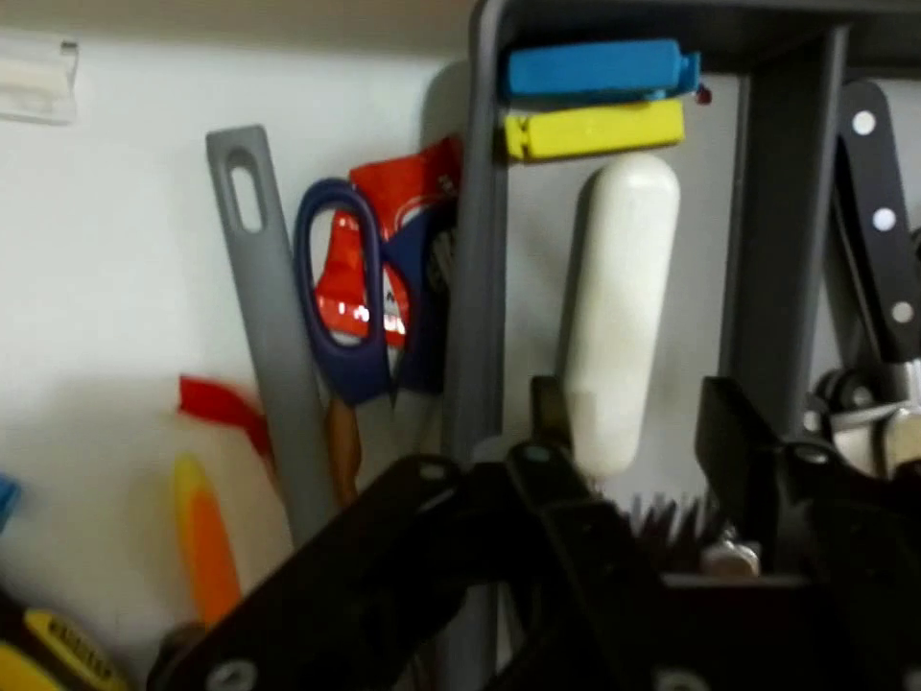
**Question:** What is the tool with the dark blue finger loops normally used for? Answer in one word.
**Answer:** Cutting

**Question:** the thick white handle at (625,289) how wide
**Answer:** I'd estimate 2.9 cm.

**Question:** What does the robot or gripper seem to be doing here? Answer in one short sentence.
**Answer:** It seems to be reaching for the white-handled item in the tray.

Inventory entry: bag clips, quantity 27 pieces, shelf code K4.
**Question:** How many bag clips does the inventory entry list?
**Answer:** The entry lists 27 pieces.

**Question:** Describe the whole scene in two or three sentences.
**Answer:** The camera looks down on a white surface holding a grey divided tray and some loose kitchen items. The tray has a blue clip, a yellow clip and a thick white handle in one section, with a black riveted handle in another. To the left are scissors, a red packet and a long grey handle, while black gripper parts cover the bottom of the view.

